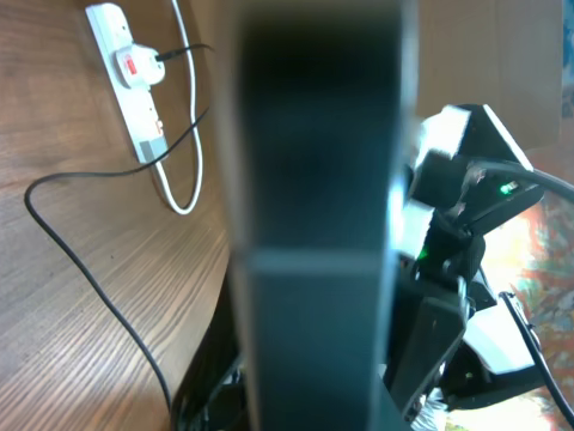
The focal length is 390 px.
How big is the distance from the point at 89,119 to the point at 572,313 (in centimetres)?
332.6

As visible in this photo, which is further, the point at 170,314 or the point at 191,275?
the point at 191,275

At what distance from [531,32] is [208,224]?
80.1cm

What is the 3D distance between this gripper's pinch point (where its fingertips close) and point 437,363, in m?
0.072

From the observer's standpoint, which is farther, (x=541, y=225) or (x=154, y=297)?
(x=541, y=225)

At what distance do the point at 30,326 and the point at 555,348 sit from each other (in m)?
3.454

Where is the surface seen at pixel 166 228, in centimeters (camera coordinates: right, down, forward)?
(-17.8, 1.9, 59.9)

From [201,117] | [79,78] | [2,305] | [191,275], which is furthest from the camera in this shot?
[201,117]

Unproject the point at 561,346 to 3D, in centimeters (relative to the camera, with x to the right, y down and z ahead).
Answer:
(211.5, 101.2, 277.1)

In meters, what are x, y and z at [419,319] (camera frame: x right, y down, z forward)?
(0.052, 0.041, 0.149)

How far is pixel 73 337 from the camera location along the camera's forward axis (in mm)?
392

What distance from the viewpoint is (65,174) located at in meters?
0.419

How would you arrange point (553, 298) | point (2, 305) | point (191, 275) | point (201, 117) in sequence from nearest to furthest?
point (2, 305) → point (191, 275) → point (201, 117) → point (553, 298)

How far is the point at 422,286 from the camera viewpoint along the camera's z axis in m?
0.161

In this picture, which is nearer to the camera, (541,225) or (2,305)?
(2,305)

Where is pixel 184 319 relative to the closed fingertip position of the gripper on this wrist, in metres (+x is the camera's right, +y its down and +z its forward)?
(-0.162, 0.123, 0.510)

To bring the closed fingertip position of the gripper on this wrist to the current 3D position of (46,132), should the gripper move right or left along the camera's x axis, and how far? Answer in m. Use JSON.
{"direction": "left", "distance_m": 0.245}

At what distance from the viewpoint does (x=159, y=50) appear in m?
0.672

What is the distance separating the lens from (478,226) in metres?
0.219

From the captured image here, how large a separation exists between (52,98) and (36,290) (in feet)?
0.640

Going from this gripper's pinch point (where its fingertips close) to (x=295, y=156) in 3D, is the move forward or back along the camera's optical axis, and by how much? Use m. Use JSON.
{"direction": "back", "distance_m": 0.044}

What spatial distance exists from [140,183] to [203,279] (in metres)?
0.216

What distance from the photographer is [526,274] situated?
2610mm

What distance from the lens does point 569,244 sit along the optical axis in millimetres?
2501

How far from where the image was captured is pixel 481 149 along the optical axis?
19.6 cm

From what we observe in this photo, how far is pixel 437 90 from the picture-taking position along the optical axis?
0.837 metres

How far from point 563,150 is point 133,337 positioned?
2.720m
